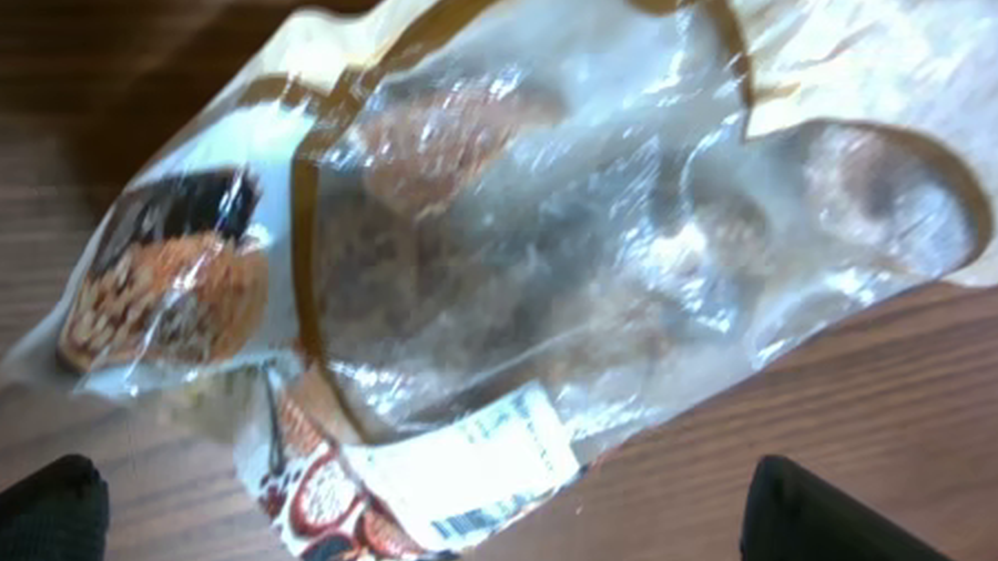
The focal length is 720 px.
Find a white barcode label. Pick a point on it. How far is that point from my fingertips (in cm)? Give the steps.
Where the fingertips would meet: at (404, 496), depth ≈ 9.5 cm
White barcode label: at (457, 480), depth ≈ 14.3 cm
Ahead = object depth - fingertip depth = 14.3 - 9.5 = 4.8 cm
Right of the fingertips ≈ 1.0 cm
Down from the fingertips ≈ 1.4 cm
Straight-line distance = √(ahead² + right² + down²) = √(4.8² + 1.0² + 1.4²) = 5.1 cm
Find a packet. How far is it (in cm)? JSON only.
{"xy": [699, 118], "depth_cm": 12.3}
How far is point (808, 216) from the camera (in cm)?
13.6
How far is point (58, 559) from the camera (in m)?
0.085
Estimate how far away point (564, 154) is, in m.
0.121
